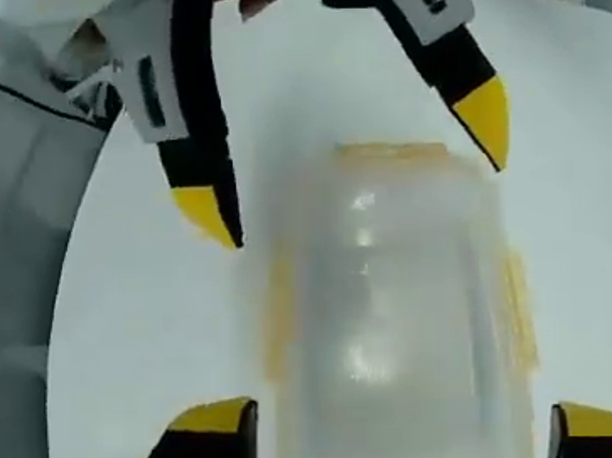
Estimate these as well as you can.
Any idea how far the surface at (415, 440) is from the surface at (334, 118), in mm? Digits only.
255
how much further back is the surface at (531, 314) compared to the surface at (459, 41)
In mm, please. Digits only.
102
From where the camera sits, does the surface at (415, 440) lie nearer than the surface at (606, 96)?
Yes.
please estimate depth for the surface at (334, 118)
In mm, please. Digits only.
299
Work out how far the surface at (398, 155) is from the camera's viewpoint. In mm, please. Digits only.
267
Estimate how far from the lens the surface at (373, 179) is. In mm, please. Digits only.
262
